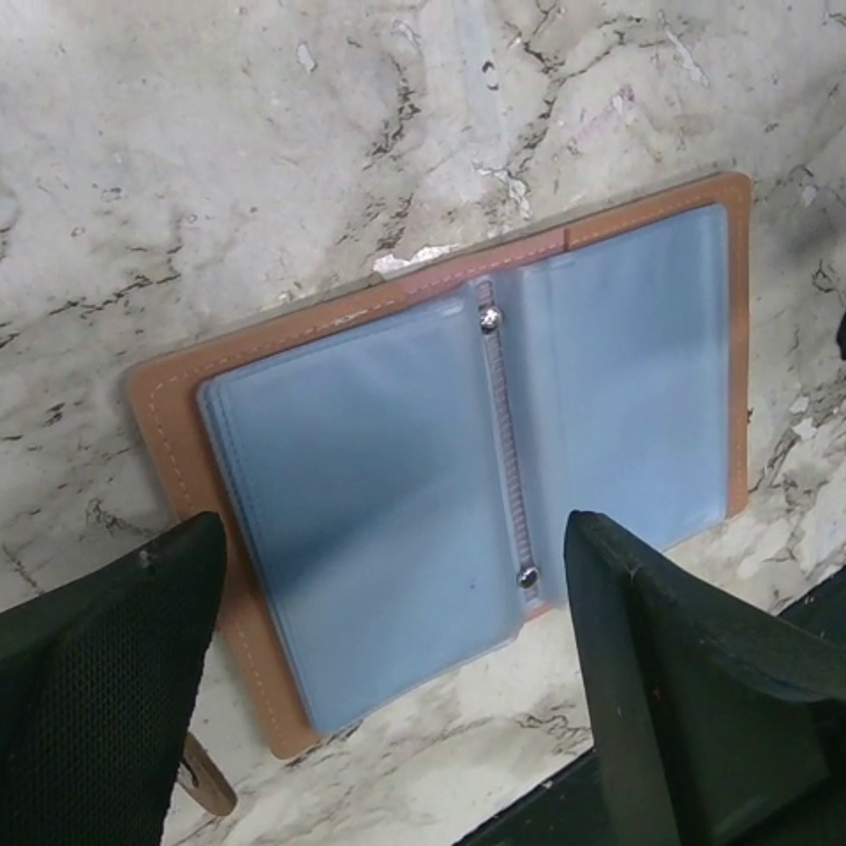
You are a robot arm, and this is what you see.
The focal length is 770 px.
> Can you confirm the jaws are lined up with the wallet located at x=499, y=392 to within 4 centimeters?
Yes
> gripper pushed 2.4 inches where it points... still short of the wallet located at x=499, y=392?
No
